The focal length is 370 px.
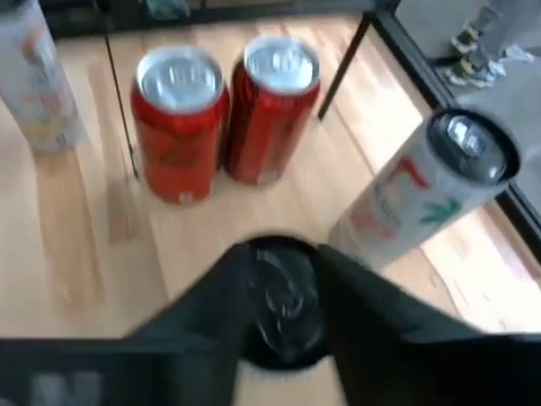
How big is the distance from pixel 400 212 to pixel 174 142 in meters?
0.149

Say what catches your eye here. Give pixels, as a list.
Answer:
- dark-lidded can (278, 303)

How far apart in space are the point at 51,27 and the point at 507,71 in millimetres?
2249

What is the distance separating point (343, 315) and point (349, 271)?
0.033 feet

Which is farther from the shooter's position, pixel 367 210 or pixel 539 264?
pixel 539 264

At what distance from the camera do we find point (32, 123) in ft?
1.056

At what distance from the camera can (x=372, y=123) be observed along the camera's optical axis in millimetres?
471

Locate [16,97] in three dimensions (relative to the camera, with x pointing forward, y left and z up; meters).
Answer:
(0.293, 0.212, 0.088)

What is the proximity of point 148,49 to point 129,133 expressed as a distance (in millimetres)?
136

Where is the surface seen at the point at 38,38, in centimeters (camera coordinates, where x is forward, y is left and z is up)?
(26.7, 17.6, 12.4)

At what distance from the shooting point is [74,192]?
0.352 meters

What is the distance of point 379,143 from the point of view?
458 mm

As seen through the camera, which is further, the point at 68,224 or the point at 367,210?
the point at 68,224

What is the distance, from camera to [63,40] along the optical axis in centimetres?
44.0

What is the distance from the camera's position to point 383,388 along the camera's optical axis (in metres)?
0.064

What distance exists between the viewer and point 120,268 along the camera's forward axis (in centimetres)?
32.8

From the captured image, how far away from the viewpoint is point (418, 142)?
0.206 m

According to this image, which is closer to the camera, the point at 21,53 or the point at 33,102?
the point at 21,53
